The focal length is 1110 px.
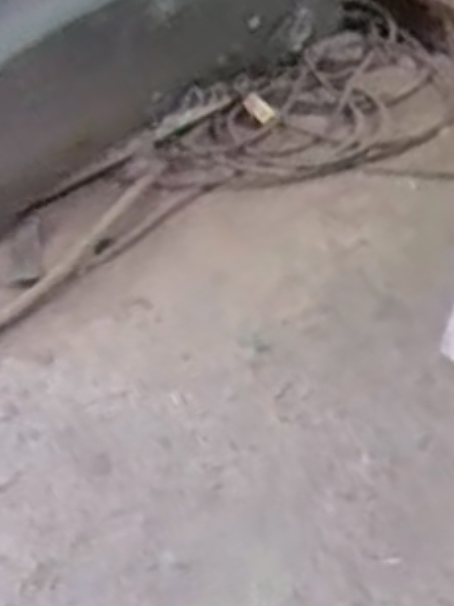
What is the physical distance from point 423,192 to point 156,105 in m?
0.384

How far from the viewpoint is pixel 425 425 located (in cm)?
122.1

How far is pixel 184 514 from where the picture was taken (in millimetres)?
1145

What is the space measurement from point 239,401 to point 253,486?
12.3 cm

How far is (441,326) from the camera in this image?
1286mm

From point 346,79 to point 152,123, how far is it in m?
0.330

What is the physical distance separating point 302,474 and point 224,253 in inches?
14.15

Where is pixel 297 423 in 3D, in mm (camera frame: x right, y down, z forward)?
(78, 134, 1240)

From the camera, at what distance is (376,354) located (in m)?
1.288

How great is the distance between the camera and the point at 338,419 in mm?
1234

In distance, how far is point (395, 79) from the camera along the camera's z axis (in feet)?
5.660

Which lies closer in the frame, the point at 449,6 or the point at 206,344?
the point at 206,344

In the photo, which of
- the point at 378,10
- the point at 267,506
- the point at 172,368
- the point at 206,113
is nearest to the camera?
the point at 267,506

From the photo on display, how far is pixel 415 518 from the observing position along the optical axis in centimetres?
114.2

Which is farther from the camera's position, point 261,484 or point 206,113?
point 206,113

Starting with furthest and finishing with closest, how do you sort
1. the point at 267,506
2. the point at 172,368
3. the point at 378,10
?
the point at 378,10 > the point at 172,368 > the point at 267,506

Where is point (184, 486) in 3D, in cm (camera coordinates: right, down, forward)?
(-4.5, 19.6, 117.3)

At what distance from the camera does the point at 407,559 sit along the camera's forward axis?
110.2cm

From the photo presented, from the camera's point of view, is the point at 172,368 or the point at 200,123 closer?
the point at 172,368

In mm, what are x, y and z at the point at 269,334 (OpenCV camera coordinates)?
(50, 38, 1337)

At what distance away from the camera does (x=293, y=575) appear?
3.559 feet

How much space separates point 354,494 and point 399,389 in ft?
0.486

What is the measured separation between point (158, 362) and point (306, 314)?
7.53 inches
